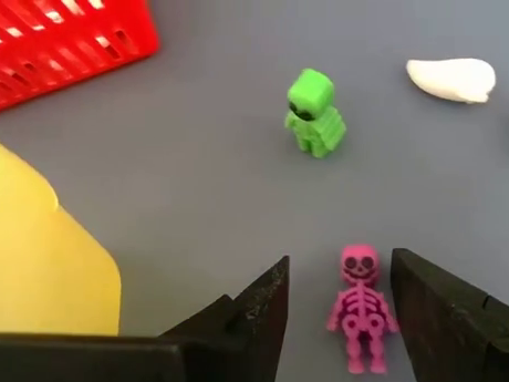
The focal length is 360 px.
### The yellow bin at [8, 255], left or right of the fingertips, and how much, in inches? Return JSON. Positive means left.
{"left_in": 2.5}

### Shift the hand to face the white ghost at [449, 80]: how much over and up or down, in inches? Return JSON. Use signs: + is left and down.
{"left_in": -1.7, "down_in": -2.1}

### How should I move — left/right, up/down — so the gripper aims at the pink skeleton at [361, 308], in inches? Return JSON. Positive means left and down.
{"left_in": -0.3, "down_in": 0.2}

